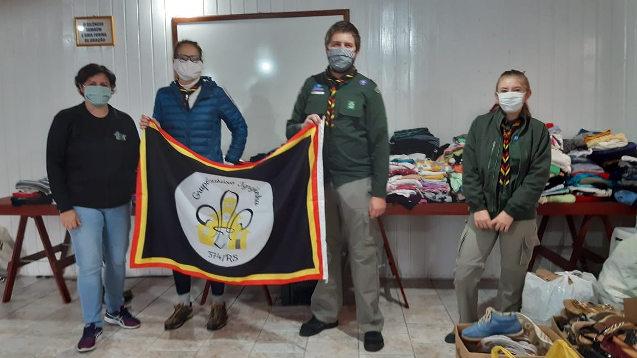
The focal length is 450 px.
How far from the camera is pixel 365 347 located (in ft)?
7.77

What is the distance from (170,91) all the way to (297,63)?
3.96 ft

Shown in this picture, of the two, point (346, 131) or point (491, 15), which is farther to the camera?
point (491, 15)

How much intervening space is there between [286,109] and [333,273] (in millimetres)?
1484

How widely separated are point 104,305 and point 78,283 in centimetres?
74

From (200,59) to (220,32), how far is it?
1.06 metres

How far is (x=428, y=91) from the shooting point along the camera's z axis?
3420mm

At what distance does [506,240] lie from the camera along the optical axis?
7.53 feet

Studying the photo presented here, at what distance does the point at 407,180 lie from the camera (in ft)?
9.64

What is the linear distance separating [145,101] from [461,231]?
2736 millimetres

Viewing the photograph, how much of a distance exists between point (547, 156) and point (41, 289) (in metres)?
3.64

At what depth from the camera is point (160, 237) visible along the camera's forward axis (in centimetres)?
248

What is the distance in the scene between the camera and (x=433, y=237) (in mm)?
3531

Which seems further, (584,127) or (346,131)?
(584,127)

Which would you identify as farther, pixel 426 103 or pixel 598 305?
pixel 426 103

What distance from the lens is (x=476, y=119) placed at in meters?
2.38

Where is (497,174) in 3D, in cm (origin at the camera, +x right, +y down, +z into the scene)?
(90, -2, 224)

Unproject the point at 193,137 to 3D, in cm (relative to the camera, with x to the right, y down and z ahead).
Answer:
(-71, -24, 252)

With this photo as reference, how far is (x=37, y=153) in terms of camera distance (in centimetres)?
371

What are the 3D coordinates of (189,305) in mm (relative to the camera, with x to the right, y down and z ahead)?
(-802, 788, 2789)

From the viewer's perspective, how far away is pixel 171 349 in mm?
2426
